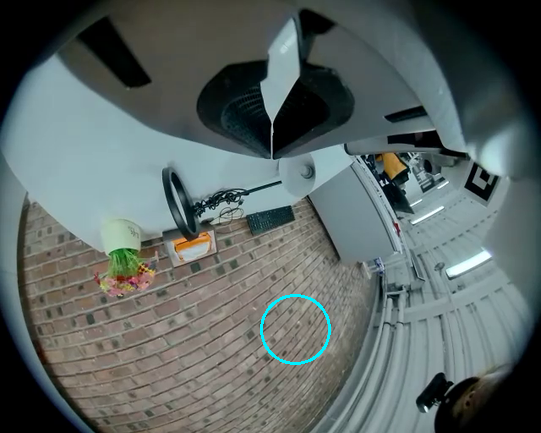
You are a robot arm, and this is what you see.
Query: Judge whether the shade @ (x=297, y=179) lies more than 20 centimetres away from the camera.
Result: Yes.
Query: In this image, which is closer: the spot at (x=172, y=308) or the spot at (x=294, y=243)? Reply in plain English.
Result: Going with the spot at (x=172, y=308).
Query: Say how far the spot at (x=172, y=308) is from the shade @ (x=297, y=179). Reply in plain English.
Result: Best guess: 66.1 centimetres.
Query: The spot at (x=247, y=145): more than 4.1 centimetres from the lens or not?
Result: Yes.
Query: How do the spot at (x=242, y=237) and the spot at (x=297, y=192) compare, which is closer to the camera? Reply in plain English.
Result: The spot at (x=297, y=192), I think.
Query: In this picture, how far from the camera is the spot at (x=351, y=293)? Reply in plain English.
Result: 108.9 centimetres, roughly.
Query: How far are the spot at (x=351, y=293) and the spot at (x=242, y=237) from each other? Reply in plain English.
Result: About 127.7 centimetres.
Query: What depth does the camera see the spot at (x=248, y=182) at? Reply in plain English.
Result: It's about 39.6 centimetres away.
